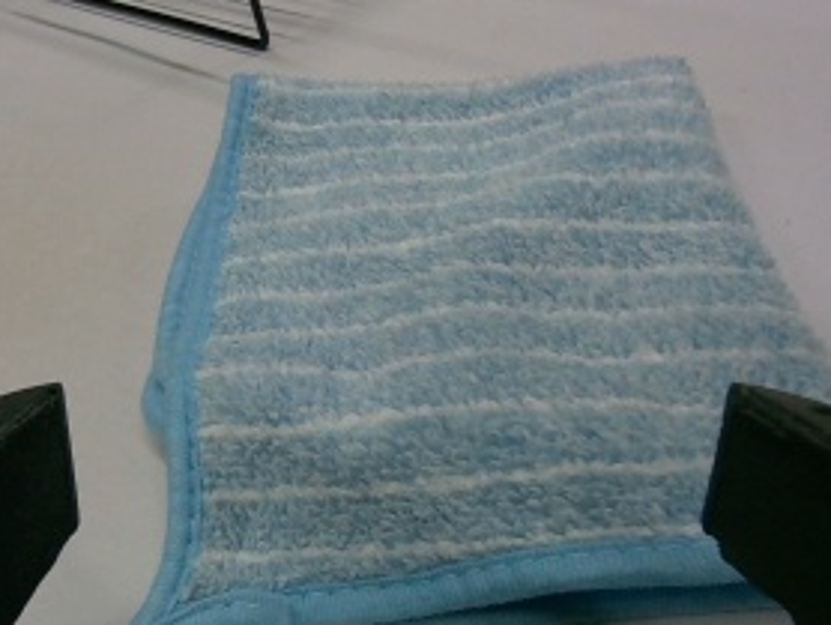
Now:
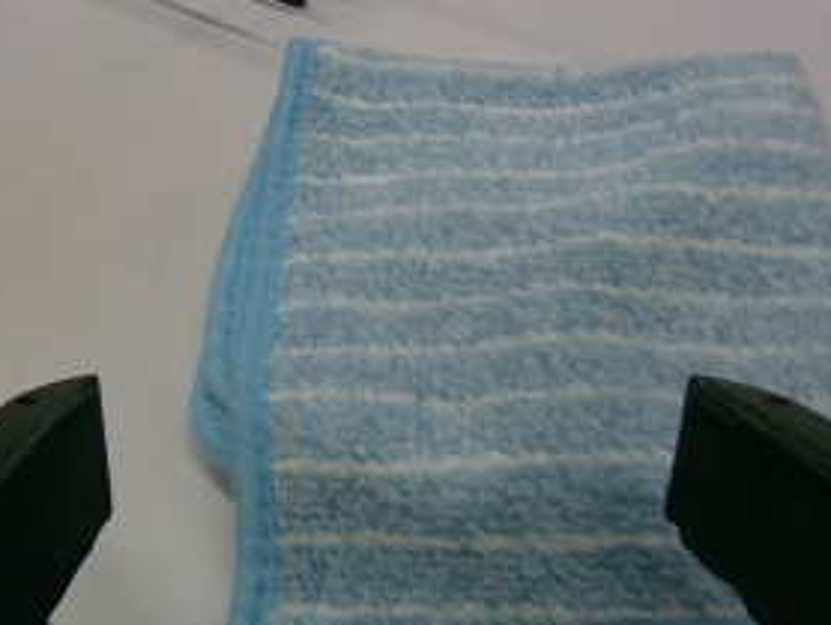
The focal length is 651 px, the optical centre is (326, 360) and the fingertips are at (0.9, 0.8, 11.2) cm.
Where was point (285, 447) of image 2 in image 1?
[209, 415]
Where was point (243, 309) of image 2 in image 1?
[187, 307]
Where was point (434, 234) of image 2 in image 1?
[353, 232]
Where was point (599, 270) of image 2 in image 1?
[491, 252]
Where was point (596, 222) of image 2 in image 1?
[493, 211]
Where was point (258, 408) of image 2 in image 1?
[188, 384]
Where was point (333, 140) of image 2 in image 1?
[270, 159]
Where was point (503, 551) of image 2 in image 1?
[397, 496]
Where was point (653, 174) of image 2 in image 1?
[546, 167]
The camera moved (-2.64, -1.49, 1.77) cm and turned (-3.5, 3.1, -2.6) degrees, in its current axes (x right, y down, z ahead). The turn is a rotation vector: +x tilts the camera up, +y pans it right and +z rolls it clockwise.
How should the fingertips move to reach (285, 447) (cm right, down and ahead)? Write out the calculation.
Match in image 1: (209, 415)
Lens distortion: small
Corrected for the turn = (209, 415) rotated by (3.5, -3.1, 2.6) degrees = (171, 369)
Disparity in x = 171 − 285 = -114 px
Pixels from centre = 171 − 326 = -155 px
Depth = (focal length × move right − pixels from centre × move ahead) / disparity = (651 × (-2.64) − (-155) × 1.77) / (-114) = (-1718.64 − (-274.35)) / (-114) = -1444.29 / (-114) = 12.7 cm
Right of the camera = (x − centre x) × depth / focal length = (285 − 326) × 12.7 / 651 = -0.8 cm
Down from the camera = (y − centre y) × depth / focal length = (447 − 360) × 12.7 / 651 = 1.7 cm
Offset = (right, down, depth) − fingertips = (-0.8, 1.7, 12.7) − (0.9, 0.8, 11.2) = (-1.7, 0.9, 1.5) cm
Would the fingertips close on that exact spot? maybe
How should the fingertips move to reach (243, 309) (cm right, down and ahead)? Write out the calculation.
Match in image 1: (187, 307)
Lens distortion: small
Corrected for the turn = (187, 307) rotated by (3.5, -3.1, 2.6) degrees = (152, 259)
Disparity in x = 152 − 243 = -91 px
Pixels from centre = 152 − 326 = -174 px
Depth = (focal length × move right − pixels from centre × move ahead) / disparity = (651 × (-2.64) − (-174) × 1.77) / (-91) = (-1718.64 − (-307.98)) / (-91) = -1410.66 / (-91) = 15.5 cm
Right of the camera = (x − centre x) × depth / focal length = (243 − 326) × 15.5 / 651 = -2.0 cm
Down from the camera = (y − centre y) × depth / focal length = (309 − 360) × 15.5 / 651 = -1.2 cm
Offset = (right, down, depth) − fingertips = (-2.0, -1.2, 15.5) − (0.9, 0.8, 11.2) = (-2.9, -2.0, 4.3) cm
Would the fingertips close on that exact spot? no
